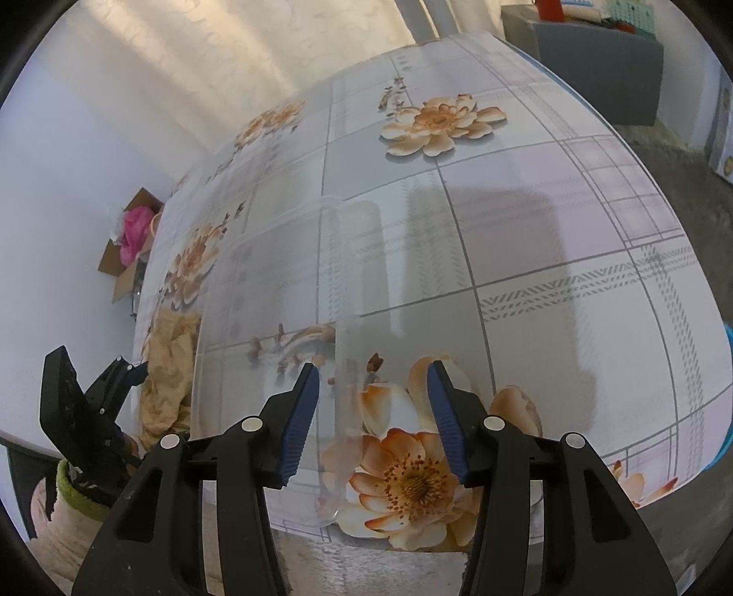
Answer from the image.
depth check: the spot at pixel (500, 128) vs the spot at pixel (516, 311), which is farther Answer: The spot at pixel (500, 128).
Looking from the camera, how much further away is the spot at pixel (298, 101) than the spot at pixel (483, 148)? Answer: 0.167 meters.
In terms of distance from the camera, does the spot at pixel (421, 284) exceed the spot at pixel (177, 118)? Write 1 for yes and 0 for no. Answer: 0
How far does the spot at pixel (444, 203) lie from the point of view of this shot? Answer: 0.150 meters.
